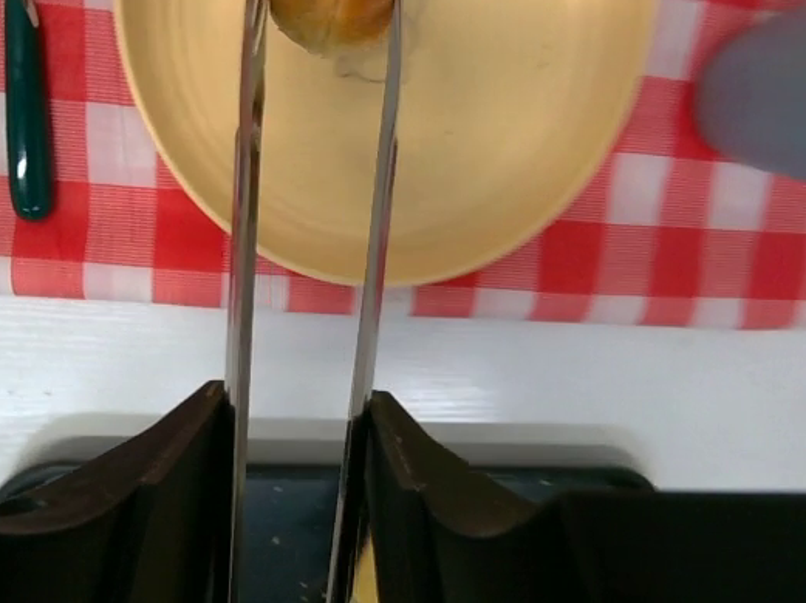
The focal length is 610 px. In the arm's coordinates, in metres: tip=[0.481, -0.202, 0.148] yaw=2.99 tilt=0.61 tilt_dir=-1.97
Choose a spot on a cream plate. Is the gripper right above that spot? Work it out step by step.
Cream plate: at (528, 45)
Going straight down, the gripper lands at: (261, 291)
Error right in the image ≈ 0.111 m
Error up in the image ≈ 0.101 m
Image right, in the arm's axes = (cos(yaw), sin(yaw)) = (cos(2.99), sin(2.99)) = (-0.989, 0.151)
Image up, in the arm's axes = (-sin(yaw), cos(yaw)) = (-0.151, -0.989)
Move = error right × image right + error up × image up = 0.111 × (-0.989, 0.151) + 0.101 × (-0.151, -0.989) = (-0.125, -0.083) m
New position = tip + move = (0.481, -0.202) + (-0.125, -0.083) = (0.356, -0.285) m
Length of the move = √((-0.125)² + (-0.083)²) = 0.150 m
Lined up (within 0.02 m)? 0.150 ≥ 0.02, so no
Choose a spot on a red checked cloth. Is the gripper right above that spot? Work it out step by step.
Red checked cloth: at (686, 238)
Going straight down, the gripper lands at: (261, 291)
Error right in the image ≈ 0.200 m
Error up in the image ≈ 0.020 m
Image right, in the arm's axes = (cos(yaw), sin(yaw)) = (cos(2.99), sin(2.99)) = (-0.989, 0.151)
Image up, in the arm's axes = (-sin(yaw), cos(yaw)) = (-0.151, -0.989)
Move = error right × image right + error up × image up = 0.200 × (-0.989, 0.151) + 0.020 × (-0.151, -0.989) = (-0.201, 0.010) m
New position = tip + move = (0.481, -0.202) + (-0.201, 0.010) = (0.280, -0.192) m
Length of the move = √((-0.201)² + 0.010²) = 0.201 m
Lined up (within 0.02 m)? 0.201 ≥ 0.02, so no
